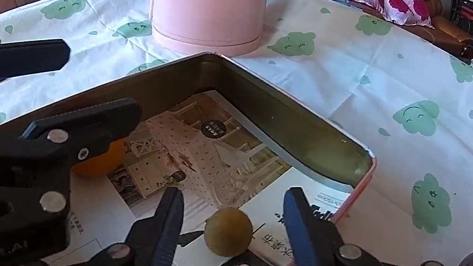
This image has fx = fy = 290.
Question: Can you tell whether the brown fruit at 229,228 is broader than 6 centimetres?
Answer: No.

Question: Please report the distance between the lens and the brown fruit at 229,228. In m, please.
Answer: 0.133

